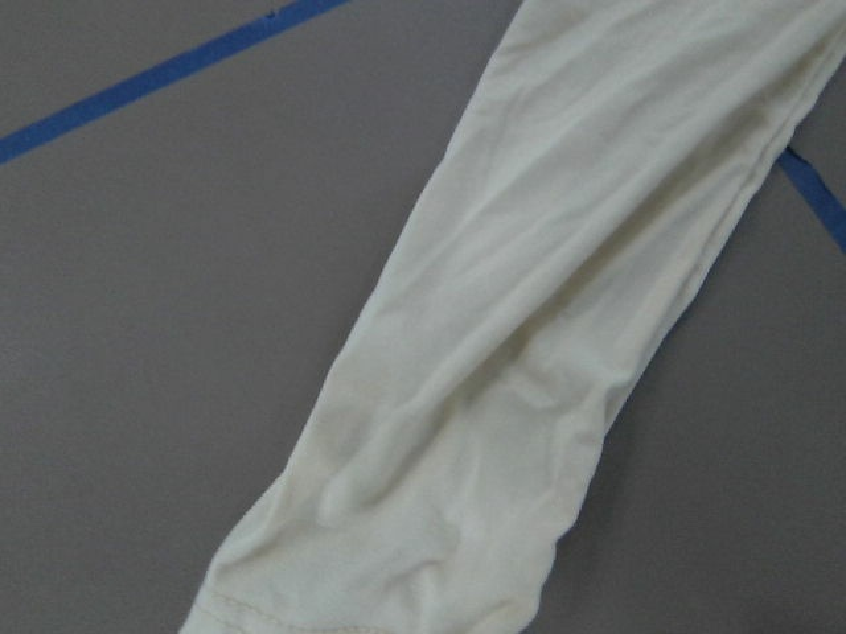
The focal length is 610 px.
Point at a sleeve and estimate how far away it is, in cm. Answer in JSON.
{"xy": [624, 126], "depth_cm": 20.8}
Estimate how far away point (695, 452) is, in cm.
19.4
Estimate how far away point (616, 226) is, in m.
0.200
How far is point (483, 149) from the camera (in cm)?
21.3
